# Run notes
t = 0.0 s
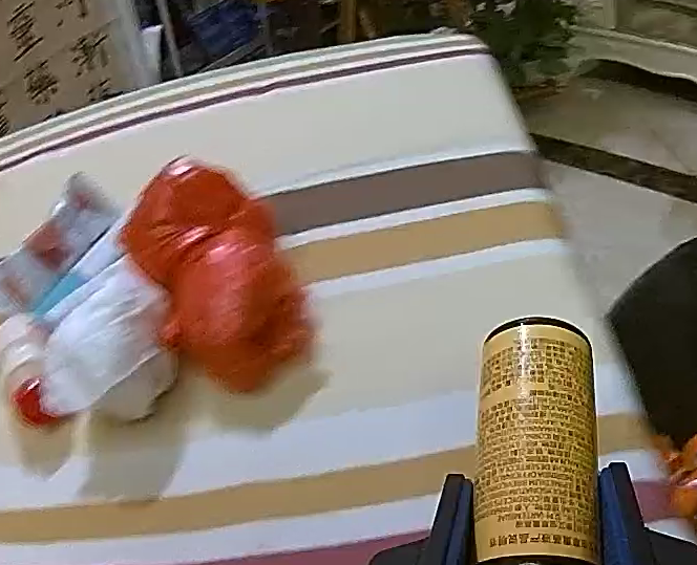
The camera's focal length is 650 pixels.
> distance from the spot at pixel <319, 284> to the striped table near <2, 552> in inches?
~5.5 inches
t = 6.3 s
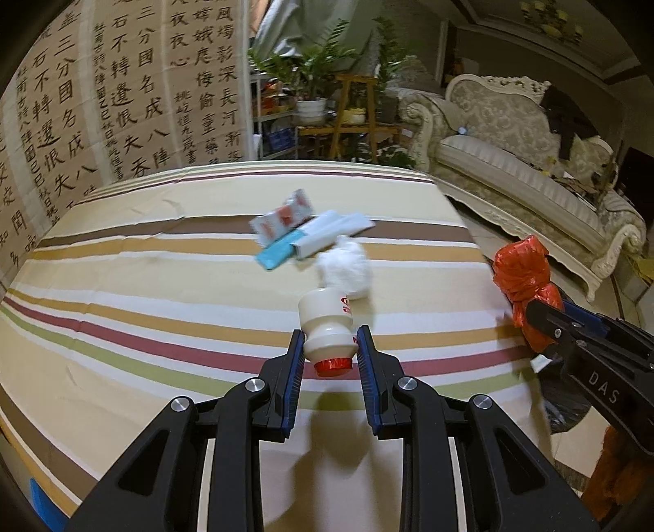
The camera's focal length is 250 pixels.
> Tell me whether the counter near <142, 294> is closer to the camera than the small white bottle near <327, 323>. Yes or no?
no
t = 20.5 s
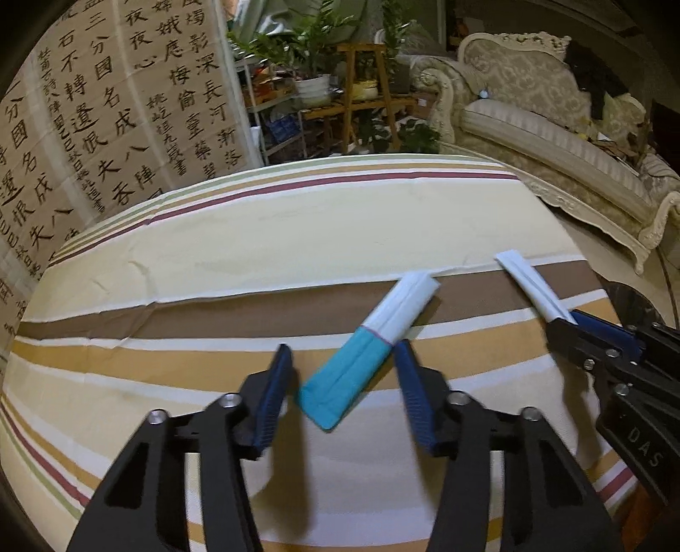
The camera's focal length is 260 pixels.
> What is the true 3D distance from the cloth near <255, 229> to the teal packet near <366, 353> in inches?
~5.2 inches
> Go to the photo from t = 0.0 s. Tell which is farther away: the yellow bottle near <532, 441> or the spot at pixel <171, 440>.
the spot at pixel <171, 440>
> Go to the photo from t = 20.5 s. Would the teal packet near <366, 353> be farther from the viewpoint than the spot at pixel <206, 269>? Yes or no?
no
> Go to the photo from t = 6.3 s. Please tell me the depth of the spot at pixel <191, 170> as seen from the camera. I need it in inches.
~14.5 inches
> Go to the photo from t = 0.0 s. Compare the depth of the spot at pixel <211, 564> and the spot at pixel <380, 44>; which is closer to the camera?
the spot at pixel <211, 564>
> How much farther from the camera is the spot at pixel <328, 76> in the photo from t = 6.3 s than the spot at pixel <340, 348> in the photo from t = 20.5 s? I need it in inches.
34.8 inches
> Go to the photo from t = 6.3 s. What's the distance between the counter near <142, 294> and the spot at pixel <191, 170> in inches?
~11.4 inches
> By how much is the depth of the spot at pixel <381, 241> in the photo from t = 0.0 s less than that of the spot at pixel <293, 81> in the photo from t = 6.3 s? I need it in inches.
28.7 inches
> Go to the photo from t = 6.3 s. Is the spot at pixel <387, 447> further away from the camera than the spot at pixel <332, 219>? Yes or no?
no
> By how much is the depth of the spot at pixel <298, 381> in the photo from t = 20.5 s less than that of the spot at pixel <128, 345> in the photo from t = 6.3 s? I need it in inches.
1.0 inches
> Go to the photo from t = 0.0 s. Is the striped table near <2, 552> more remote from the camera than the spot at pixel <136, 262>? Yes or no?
no
